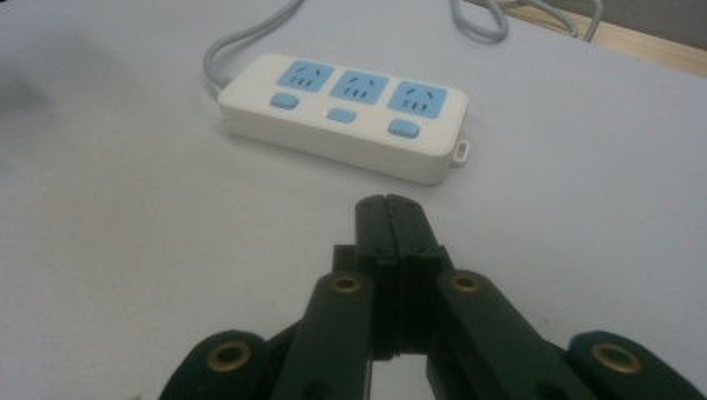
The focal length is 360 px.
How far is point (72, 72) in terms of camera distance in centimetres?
33.4

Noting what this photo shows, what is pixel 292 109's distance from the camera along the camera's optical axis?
243 mm

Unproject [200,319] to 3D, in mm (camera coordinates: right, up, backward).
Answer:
(-78, -62, -186)

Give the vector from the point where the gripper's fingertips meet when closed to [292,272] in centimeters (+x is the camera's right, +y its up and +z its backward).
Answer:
(-4.2, -3.4, -8.9)

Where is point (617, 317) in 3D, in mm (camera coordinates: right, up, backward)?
(134, -60, -182)

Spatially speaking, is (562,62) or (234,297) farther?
(562,62)

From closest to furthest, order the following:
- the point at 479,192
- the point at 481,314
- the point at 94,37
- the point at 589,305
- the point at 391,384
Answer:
the point at 481,314, the point at 391,384, the point at 589,305, the point at 479,192, the point at 94,37

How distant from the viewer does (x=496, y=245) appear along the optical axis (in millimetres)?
208

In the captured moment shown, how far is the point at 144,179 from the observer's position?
9.77 inches

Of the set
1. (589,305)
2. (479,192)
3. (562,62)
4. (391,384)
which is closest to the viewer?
(391,384)

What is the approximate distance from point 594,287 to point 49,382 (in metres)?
0.275

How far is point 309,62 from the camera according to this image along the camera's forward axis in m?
0.277

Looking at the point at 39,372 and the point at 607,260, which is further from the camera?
the point at 607,260

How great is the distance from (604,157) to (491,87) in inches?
3.99

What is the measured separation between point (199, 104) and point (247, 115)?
0.249 ft

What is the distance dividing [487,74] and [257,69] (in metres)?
0.193

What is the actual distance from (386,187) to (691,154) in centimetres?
21.4

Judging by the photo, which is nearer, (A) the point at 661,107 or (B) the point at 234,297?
(B) the point at 234,297

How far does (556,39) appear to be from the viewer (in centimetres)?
34.4

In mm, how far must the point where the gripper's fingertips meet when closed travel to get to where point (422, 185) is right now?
131

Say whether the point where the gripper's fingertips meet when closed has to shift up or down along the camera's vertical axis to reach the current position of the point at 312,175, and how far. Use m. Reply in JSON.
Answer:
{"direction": "up", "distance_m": 0.023}

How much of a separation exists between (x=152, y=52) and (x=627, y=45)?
0.482m

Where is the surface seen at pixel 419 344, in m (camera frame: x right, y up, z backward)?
(0.015, -0.032, -0.081)

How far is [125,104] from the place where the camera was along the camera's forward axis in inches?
11.83

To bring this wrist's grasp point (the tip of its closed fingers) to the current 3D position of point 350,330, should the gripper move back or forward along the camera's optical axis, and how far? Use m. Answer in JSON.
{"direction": "back", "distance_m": 0.053}

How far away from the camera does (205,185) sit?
0.794 feet

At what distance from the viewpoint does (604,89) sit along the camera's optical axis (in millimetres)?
295
